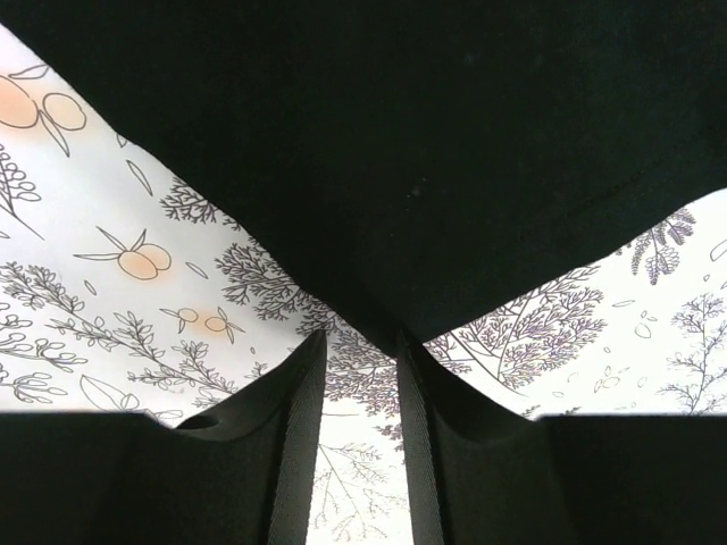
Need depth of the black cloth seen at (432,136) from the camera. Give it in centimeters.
10.6

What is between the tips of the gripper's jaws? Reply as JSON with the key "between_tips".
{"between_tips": "the corner of a dark cloth"}

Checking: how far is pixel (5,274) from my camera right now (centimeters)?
12.3

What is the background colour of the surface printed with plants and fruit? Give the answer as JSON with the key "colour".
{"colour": "white"}

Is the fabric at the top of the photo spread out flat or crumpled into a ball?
Spread out flat

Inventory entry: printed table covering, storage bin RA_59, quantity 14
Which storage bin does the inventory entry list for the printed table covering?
RA_59

